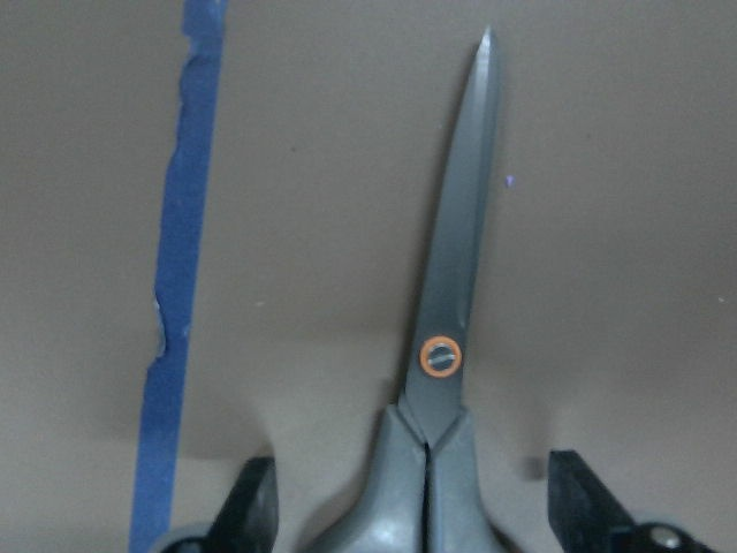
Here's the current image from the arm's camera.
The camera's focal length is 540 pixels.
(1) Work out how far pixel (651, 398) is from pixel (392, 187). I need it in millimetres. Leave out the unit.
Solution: 97
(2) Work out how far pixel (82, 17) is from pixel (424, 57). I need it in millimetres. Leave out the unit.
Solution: 81
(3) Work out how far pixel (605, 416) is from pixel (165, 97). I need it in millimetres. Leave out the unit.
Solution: 145
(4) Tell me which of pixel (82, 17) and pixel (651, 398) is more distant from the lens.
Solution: pixel (651, 398)
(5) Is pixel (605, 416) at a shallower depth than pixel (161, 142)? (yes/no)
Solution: no
